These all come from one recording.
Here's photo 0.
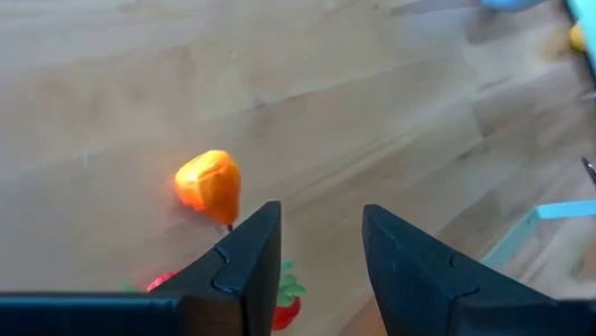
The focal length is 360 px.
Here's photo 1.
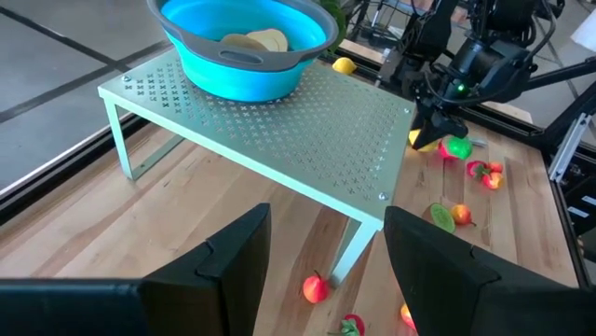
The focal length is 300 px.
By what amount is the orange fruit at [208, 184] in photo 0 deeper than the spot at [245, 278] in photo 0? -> 10.1 cm farther.
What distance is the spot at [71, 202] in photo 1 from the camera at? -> About 37.7 cm.
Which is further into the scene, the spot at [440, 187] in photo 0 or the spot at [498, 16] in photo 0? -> The spot at [498, 16] in photo 0 is deeper.
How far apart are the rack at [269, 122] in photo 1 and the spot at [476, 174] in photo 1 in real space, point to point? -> They're about 44.9 cm apart.
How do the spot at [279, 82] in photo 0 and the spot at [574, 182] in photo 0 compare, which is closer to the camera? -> The spot at [279, 82] in photo 0 is nearer the lens.
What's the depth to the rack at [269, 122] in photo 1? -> Maybe 32.8 cm.
